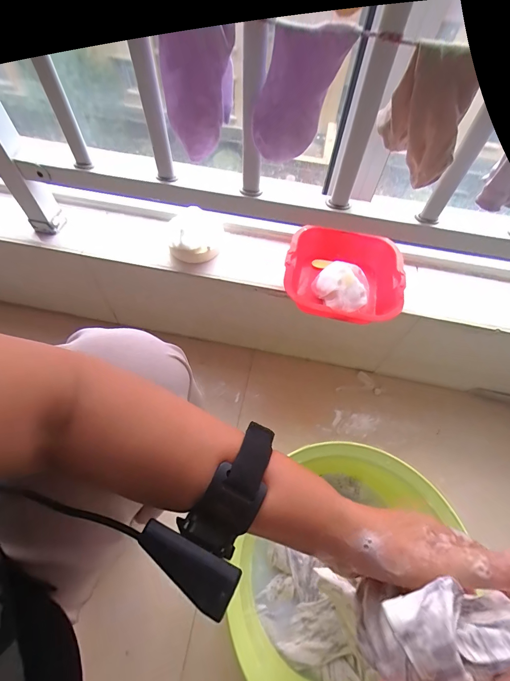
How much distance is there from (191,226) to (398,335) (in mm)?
436

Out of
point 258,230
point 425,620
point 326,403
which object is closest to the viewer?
point 425,620

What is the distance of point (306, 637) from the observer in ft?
1.564

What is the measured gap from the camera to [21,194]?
0.538 metres

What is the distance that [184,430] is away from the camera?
213 millimetres

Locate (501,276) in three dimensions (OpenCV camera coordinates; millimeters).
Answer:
(453, -118, 602)

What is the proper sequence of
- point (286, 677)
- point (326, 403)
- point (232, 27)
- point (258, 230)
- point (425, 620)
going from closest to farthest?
point (425, 620) → point (232, 27) → point (286, 677) → point (258, 230) → point (326, 403)

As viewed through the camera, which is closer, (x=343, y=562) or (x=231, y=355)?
(x=343, y=562)

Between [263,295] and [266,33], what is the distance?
1.113 ft

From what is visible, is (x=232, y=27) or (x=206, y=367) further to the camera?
(x=206, y=367)

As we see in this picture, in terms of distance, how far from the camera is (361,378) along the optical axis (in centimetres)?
72.8

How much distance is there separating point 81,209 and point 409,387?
30.89 inches

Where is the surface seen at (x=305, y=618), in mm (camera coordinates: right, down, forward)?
(75, 411, 485)

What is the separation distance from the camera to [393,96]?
1.103 feet

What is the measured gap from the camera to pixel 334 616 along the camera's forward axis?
47.6 centimetres

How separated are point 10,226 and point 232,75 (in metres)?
0.579

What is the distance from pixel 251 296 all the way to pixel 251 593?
0.476 metres

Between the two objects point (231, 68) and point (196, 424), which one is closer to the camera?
point (196, 424)

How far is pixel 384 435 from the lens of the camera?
0.697 metres

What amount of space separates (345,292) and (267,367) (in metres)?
0.269

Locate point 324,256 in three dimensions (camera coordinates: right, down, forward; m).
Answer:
(0.126, -0.153, 0.595)

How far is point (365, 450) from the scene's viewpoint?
0.530 meters

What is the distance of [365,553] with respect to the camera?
0.211m
